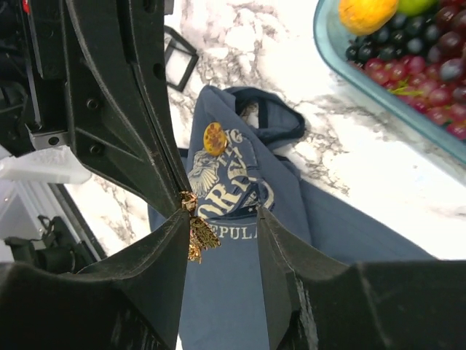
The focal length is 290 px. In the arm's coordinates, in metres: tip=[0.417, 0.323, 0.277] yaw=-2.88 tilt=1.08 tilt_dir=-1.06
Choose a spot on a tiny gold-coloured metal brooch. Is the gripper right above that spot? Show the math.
Tiny gold-coloured metal brooch: at (202, 238)
Spot straight below the gripper: (310, 218)
Error right in the image ≈ -0.013 m
Error up in the image ≈ -0.013 m
Image right, in the arm's axes = (cos(yaw), sin(yaw)) = (cos(-2.88), sin(-2.88)) = (-0.966, -0.259)
Image up, in the arm's axes = (-sin(yaw), cos(yaw)) = (0.259, -0.966)
Move = error right × image right + error up × image up = -0.013 × (-0.966, -0.259) + (-0.013) × (0.259, -0.966) = (0.009, 0.016) m
New position = tip + move = (0.417, 0.323) + (0.009, 0.016) = (0.426, 0.339) m
Distance to move = √(0.009² + 0.016²) = 0.018 m
Lined up (within 0.02 m)? 0.018 < 0.02, so yes
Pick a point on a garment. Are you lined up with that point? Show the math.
Garment: at (222, 313)
Spot straight below the gripper: (310, 218)
Error right in the image ≈ -0.137 m
Error up in the image ≈ -0.138 m
Image right, in the arm's axes = (cos(yaw), sin(yaw)) = (cos(-2.88), sin(-2.88)) = (-0.966, -0.259)
Image up, in the arm's axes = (-sin(yaw), cos(yaw)) = (0.259, -0.966)
Move = error right × image right + error up × image up = -0.137 × (-0.966, -0.259) + (-0.138) × (0.259, -0.966) = (0.097, 0.169) m
New position = tip + move = (0.417, 0.323) + (0.097, 0.169) = (0.514, 0.492) m
Distance to move = √(0.097² + 0.169²) = 0.195 m
Lined up (within 0.02 m)? 0.195 ≥ 0.02, so no
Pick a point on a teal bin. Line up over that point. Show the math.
Teal bin: at (332, 36)
Spot straight below the gripper: (310, 218)
Error right in the image ≈ 0.047 m
Error up in the image ≈ 0.200 m
Image right, in the arm's axes = (cos(yaw), sin(yaw)) = (cos(-2.88), sin(-2.88)) = (-0.966, -0.259)
Image up, in the arm's axes = (-sin(yaw), cos(yaw)) = (0.259, -0.966)
Move = error right × image right + error up × image up = 0.047 × (-0.966, -0.259) + 0.200 × (0.259, -0.966) = (0.006, -0.205) m
New position = tip + move = (0.417, 0.323) + (0.006, -0.205) = (0.423, 0.118) m
Distance to move = √(0.006² + (-0.205)²) = 0.205 m
Already lined up (within 0.02 m)? 0.205 ≥ 0.02, so no
